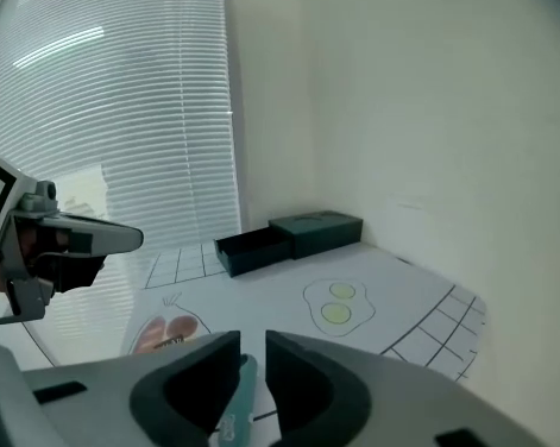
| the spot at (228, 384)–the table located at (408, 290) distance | 341 mm. |
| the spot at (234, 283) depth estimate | 333 mm. |
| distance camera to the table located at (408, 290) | 287 mm. |
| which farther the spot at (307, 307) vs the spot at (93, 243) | The spot at (307, 307). |
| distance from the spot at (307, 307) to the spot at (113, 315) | 747 mm. |
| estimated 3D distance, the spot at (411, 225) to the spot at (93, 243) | 540 mm. |
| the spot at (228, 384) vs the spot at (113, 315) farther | The spot at (113, 315). |
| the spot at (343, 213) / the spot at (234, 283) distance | 405 mm. |
